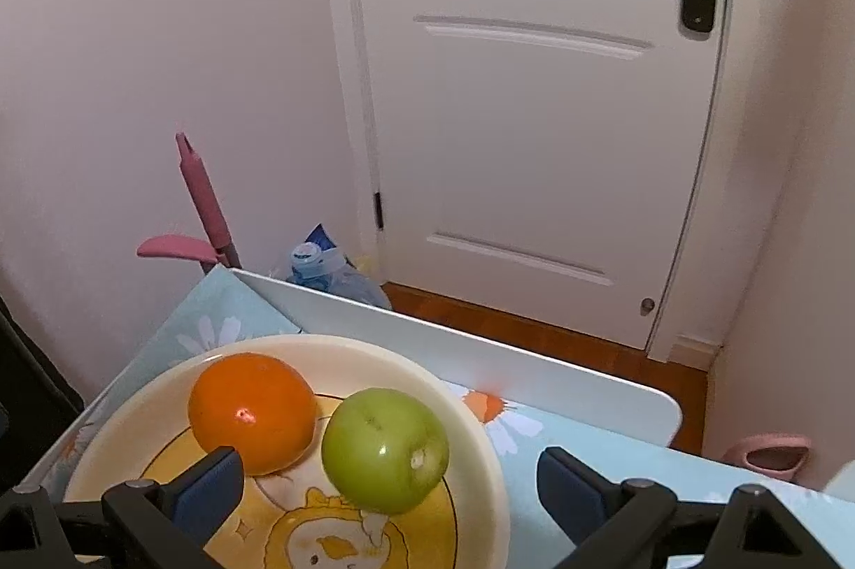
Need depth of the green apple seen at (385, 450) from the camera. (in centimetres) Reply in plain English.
From where the picture was taken, the green apple seen at (385, 450) is about 20.1 centimetres away.
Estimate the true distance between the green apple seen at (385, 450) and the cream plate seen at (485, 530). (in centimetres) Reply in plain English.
The Euclidean distance from the green apple seen at (385, 450) to the cream plate seen at (485, 530) measures 5.2 centimetres.
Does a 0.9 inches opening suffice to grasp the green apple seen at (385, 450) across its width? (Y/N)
N
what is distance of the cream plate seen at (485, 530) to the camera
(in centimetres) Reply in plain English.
From where the picture was taken, the cream plate seen at (485, 530) is about 19.4 centimetres away.
